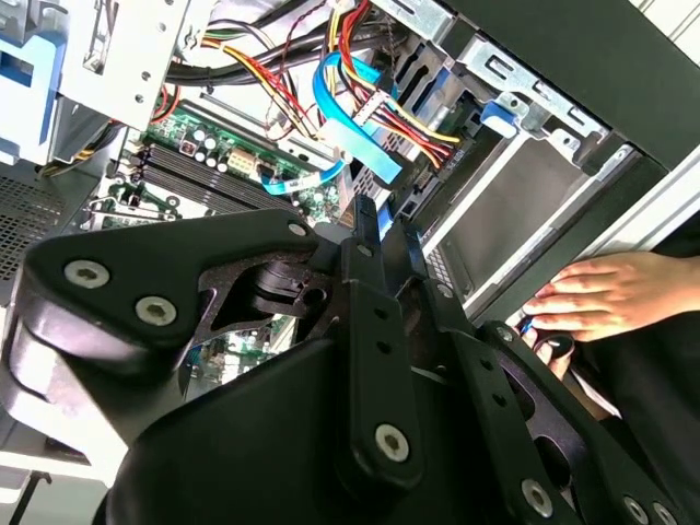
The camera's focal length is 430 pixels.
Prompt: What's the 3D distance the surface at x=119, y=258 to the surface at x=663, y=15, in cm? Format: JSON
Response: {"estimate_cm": 42.1}

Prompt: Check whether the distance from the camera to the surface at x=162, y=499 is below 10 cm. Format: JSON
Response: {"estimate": true}

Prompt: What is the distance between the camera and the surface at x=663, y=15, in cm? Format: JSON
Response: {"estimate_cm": 32.8}

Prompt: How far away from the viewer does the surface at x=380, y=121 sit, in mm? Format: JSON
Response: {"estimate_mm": 197}

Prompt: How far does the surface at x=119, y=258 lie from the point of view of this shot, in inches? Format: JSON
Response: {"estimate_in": 3.0}

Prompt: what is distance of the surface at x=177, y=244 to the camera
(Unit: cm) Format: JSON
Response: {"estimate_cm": 8.5}

